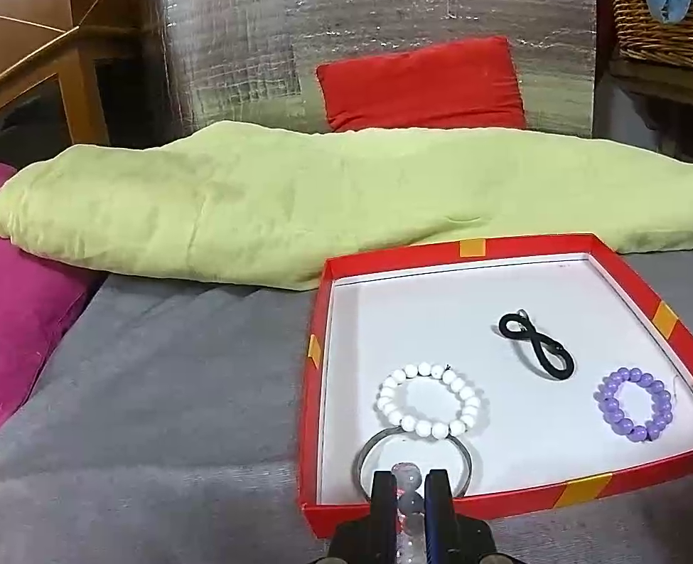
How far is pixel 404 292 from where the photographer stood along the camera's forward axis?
382mm

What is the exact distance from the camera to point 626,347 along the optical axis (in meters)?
0.27

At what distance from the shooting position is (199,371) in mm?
336

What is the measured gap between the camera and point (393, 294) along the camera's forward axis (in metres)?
0.38

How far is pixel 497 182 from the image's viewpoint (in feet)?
1.47

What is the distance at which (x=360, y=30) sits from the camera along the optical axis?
851 millimetres

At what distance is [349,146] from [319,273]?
0.25m

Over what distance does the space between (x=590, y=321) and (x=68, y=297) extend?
0.54m

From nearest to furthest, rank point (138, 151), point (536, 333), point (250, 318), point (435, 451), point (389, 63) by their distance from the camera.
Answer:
1. point (435, 451)
2. point (536, 333)
3. point (250, 318)
4. point (138, 151)
5. point (389, 63)

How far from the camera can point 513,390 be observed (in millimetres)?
256

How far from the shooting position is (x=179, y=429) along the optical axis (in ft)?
0.92

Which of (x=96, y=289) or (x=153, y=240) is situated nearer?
(x=153, y=240)

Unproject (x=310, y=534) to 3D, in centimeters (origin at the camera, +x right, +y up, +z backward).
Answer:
(-2.2, -12.8, -19.8)

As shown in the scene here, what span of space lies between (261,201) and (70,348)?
0.26 m

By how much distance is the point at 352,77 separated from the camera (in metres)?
0.86

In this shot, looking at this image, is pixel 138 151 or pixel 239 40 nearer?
pixel 138 151

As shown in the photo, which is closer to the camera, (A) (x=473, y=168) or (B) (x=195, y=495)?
(B) (x=195, y=495)

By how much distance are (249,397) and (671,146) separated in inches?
45.72

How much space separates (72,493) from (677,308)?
1.711ft

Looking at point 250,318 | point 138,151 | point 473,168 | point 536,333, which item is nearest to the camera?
point 536,333

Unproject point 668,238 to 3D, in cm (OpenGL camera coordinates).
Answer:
(35.8, 6.9, -39.8)

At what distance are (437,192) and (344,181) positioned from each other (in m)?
0.10

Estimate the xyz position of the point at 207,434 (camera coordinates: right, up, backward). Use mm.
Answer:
(-96, -99, -273)
